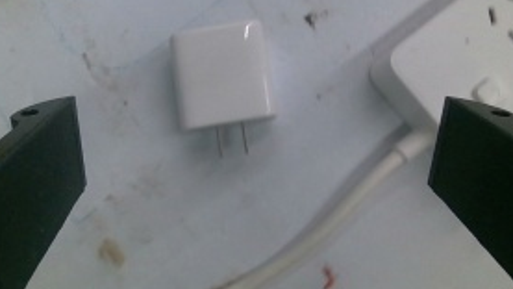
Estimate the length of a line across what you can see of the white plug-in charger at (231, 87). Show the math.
Real size ≈ 4.5 cm
Edges: (178, 95), (272, 82)
Size in the image = √((272 − 178)² + (95 − 82)²) = 95 px
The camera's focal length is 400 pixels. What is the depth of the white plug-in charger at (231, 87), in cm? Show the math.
Depth = focal length × real size / size in the image = 400 × 4.5 / 95 = 18.9 cm
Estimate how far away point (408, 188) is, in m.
0.206
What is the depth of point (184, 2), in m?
0.227
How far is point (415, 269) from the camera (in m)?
0.201
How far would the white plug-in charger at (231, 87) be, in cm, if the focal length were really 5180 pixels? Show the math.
Depth = focal length × real size / size in the image = 5180 × 4.5 / 95 = 245.4 cm
